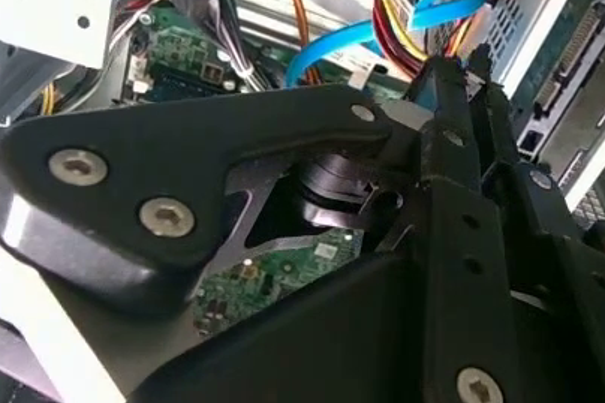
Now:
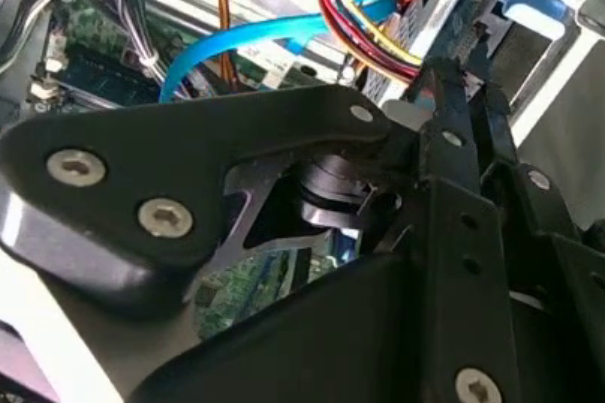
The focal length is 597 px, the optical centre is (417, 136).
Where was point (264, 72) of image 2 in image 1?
[350, 73]
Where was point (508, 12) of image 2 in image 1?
out of view
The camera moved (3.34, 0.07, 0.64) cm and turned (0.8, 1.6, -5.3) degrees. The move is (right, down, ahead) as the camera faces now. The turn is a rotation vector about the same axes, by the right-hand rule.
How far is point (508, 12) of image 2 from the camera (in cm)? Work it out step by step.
Match in image 1: out of view, so can't triangulate
Depth by eye: about 15.3 cm
